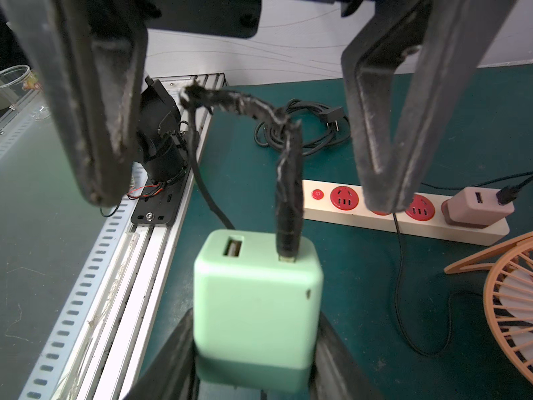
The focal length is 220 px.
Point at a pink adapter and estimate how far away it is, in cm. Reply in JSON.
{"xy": [475, 207], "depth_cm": 24.4}
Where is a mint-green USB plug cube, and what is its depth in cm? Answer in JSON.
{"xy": [257, 304], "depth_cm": 7.1}
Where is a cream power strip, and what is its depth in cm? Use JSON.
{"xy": [406, 222], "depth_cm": 29.0}
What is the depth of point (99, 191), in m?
0.070
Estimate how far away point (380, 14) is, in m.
0.086
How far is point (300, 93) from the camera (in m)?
0.529
